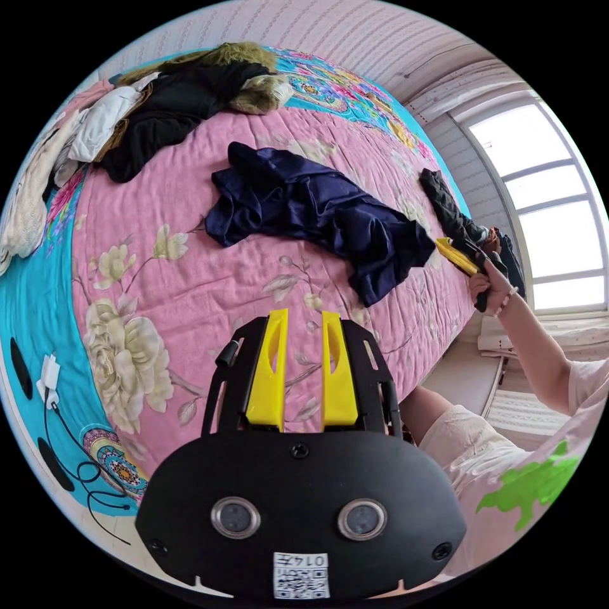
(1) For this image, determine the depth of the spot at pixel <306, 228>. I need it in meters. No need to be exact.
Solution: 0.29 meters
(2) Compute the norm of the vector from the spot at pixel <283, 296> to the spot at pixel <311, 424>. I need it in meters. No need to be exact.
Solution: 0.23 meters
(3) Please estimate how far the spot at pixel <368, 183> lies from the spot at pixel <247, 187>. I need it in meters. No need to be exact.
Solution: 0.34 meters
(4) The spot at pixel <283, 296> or the spot at pixel <399, 340>: which one is farther away from the camera?
Solution: the spot at pixel <399, 340>
(5) the spot at pixel <311, 424> or the spot at pixel <247, 187> nearer to camera
Solution: the spot at pixel <247, 187>
(6) From where the camera is, is the spot at pixel <273, 440> the more distant one compared to the spot at pixel <368, 183>? (Y/N)
Solution: N
